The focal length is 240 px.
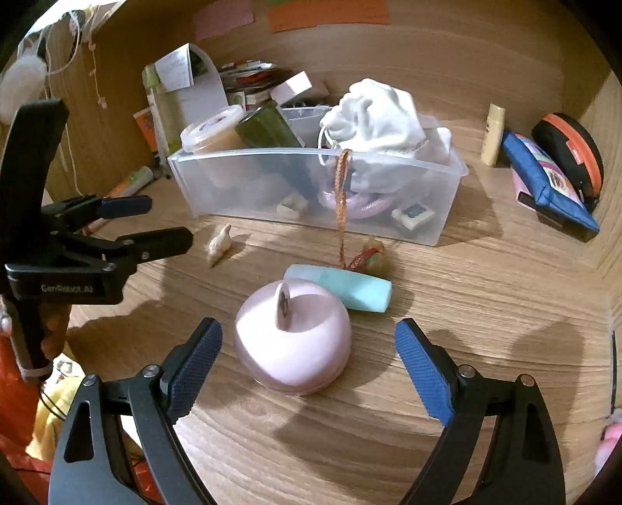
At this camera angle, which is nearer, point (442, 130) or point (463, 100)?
point (442, 130)

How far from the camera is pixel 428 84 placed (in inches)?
10.61

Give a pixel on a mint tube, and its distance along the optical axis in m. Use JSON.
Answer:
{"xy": [342, 287], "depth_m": 0.143}

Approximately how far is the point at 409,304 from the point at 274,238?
12.4cm

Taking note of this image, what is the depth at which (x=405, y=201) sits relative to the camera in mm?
160

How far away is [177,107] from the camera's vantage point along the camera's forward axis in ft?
1.069

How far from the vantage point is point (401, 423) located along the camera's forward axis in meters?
0.097

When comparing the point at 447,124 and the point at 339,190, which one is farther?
the point at 447,124

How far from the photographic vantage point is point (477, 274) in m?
0.155

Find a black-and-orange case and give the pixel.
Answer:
[572, 151]

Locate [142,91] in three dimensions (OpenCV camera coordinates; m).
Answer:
(-0.343, -0.348, 0.315)

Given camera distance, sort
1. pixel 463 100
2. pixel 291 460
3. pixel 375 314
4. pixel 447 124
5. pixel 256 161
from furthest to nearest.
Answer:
pixel 447 124, pixel 463 100, pixel 256 161, pixel 375 314, pixel 291 460

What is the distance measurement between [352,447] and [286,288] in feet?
0.295

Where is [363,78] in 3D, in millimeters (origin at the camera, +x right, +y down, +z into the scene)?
(93, -298, 308)

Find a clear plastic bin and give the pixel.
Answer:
(447, 202)

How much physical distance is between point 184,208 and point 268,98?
224 millimetres

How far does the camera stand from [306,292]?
0.383 ft

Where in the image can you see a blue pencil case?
[544, 182]

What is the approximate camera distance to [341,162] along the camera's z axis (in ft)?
0.476

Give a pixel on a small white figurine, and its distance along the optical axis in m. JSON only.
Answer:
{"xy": [220, 242], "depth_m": 0.198}

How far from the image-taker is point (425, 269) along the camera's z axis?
0.548 ft

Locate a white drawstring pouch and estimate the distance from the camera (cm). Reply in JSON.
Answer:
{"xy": [373, 116], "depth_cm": 14.2}

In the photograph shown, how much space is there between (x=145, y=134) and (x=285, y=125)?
0.408 m
